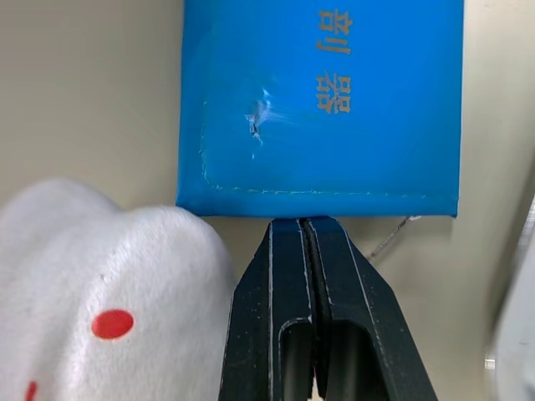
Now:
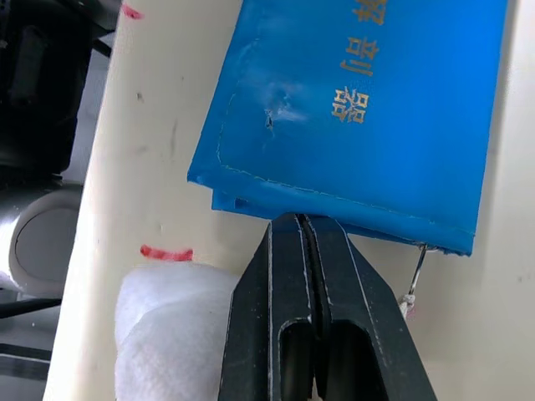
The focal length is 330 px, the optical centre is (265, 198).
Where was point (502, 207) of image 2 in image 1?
hidden
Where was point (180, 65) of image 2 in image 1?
out of view
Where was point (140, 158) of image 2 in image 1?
out of view
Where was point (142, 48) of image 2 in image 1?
out of view
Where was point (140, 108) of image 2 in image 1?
out of view
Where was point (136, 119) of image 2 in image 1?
out of view
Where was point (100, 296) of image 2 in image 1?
out of view
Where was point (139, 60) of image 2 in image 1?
out of view
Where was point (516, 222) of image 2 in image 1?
hidden
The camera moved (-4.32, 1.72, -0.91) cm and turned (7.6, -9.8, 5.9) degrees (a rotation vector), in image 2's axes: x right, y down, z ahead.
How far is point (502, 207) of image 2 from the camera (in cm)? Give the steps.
In image 1: hidden, so can't triangulate
Depth ≈ 11.4 cm
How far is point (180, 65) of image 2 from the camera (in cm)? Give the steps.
In image 1: out of view, so can't triangulate
Depth ≈ 12.7 cm
